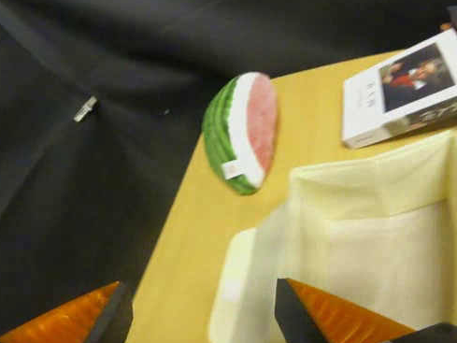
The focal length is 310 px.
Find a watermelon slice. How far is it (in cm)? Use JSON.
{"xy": [240, 132], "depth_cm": 57.5}
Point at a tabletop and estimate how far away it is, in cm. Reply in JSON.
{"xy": [195, 236], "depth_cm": 63.5}
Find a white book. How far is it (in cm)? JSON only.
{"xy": [410, 87], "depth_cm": 40.5}
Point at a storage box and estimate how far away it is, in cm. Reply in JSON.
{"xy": [392, 227], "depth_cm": 36.8}
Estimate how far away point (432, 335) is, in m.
0.06
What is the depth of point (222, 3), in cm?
68.6
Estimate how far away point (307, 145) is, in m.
0.60
